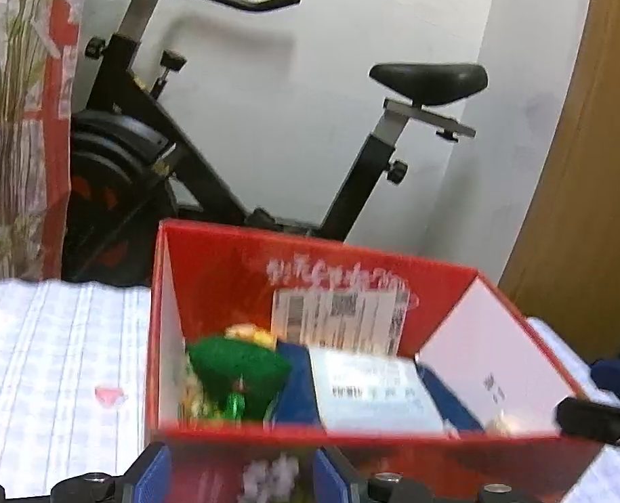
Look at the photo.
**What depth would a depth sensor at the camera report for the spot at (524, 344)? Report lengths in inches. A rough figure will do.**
16

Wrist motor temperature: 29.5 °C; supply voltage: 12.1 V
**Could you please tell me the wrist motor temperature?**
The wrist motor temperature is 29.5 °C.

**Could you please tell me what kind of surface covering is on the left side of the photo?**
A white checked cloth

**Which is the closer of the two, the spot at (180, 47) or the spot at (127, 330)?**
spot at (127, 330)

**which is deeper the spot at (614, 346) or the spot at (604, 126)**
spot at (614, 346)

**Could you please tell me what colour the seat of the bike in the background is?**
The seat is black.

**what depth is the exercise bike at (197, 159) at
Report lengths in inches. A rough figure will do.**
42

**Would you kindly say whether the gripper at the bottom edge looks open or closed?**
The gripper looks open, with a gap between its two fingers.

